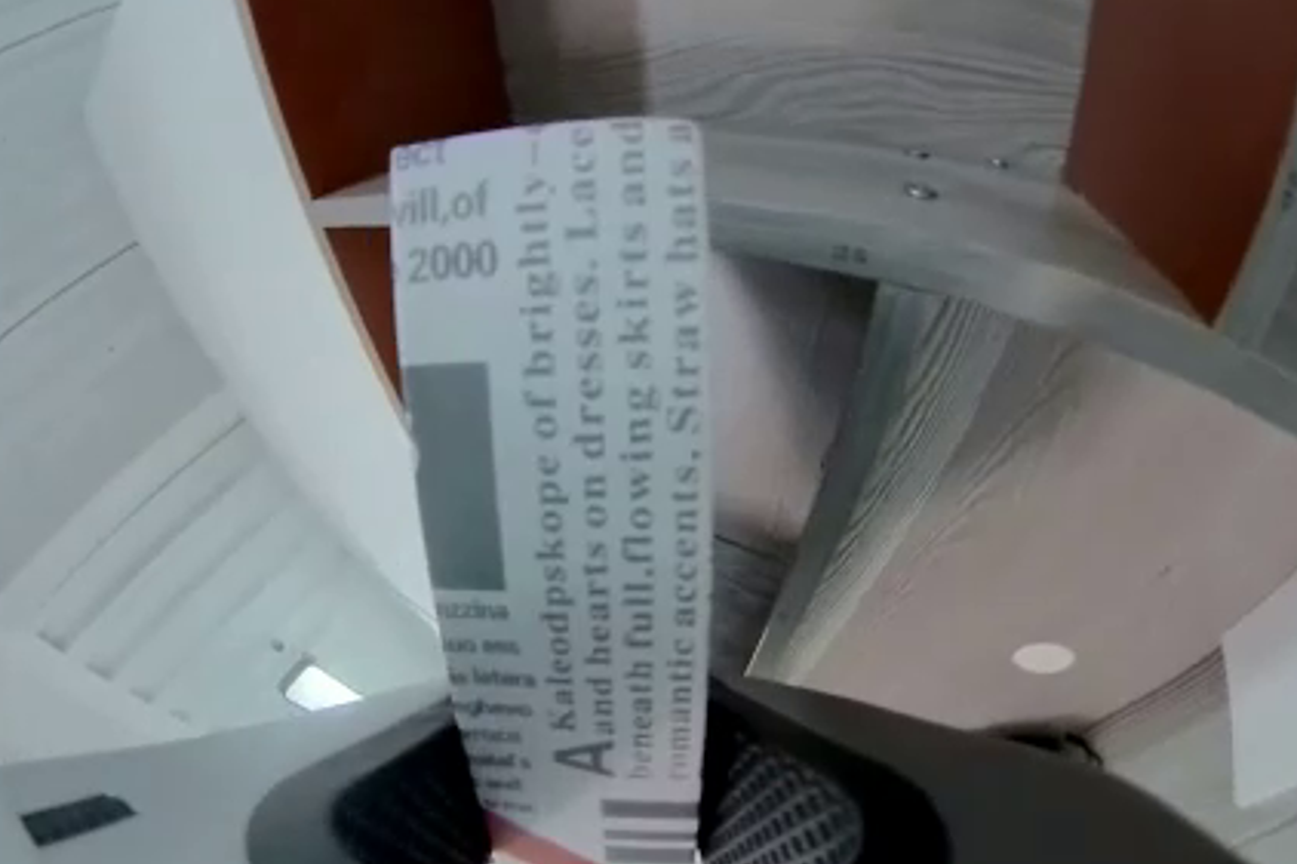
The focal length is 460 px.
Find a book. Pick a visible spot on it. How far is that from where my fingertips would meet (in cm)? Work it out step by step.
Where the fingertips would meet: at (569, 667), depth ≈ 10.7 cm
Book: at (548, 453), depth ≈ 6.2 cm
Ahead = object depth - fingertip depth = 6.2 - 10.7 = -4.5 cm
Right of the fingertips ≈ 0.0 cm
Down from the fingertips ≈ -5.3 cm
Total distance = √(ahead² + right² + down²) = √((-4.5)² + 0.0² + (-5.3)²) = 7.0 cm
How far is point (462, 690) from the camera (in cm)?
7.2
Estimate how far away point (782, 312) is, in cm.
22.9
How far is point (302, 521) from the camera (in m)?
1.912
